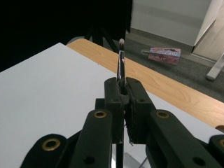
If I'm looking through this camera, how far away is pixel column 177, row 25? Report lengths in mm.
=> ~1535mm
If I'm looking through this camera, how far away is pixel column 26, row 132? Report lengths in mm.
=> ~301mm
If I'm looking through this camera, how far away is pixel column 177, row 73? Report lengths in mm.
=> ~1369mm
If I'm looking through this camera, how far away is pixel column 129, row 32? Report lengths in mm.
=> ~1879mm
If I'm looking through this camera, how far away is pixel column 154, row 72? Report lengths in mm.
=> ~453mm
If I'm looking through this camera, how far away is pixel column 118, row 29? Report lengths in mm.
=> ~1445mm
